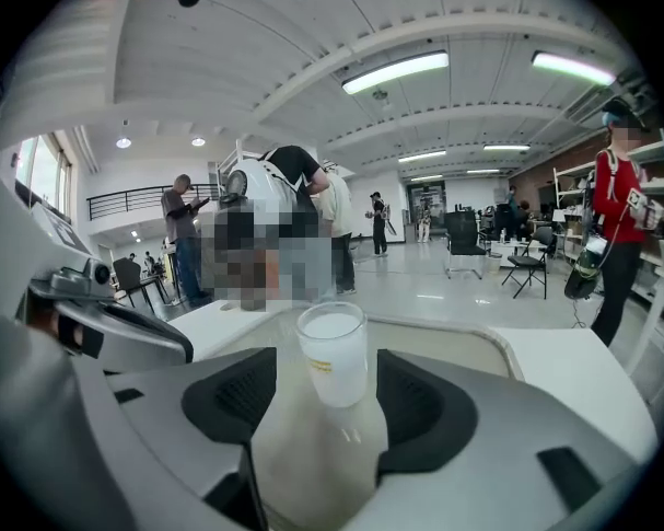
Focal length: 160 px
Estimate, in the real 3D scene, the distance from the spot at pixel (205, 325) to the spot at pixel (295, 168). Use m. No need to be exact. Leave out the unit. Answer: 0.9
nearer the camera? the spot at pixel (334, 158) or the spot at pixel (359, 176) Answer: spot at pixel (334, 158)
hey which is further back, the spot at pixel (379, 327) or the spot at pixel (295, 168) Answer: spot at pixel (295, 168)
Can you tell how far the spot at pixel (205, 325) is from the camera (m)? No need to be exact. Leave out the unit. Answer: 0.3
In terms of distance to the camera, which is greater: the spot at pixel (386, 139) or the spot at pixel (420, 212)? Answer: spot at pixel (420, 212)
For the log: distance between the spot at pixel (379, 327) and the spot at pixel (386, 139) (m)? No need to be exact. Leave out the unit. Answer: 4.7
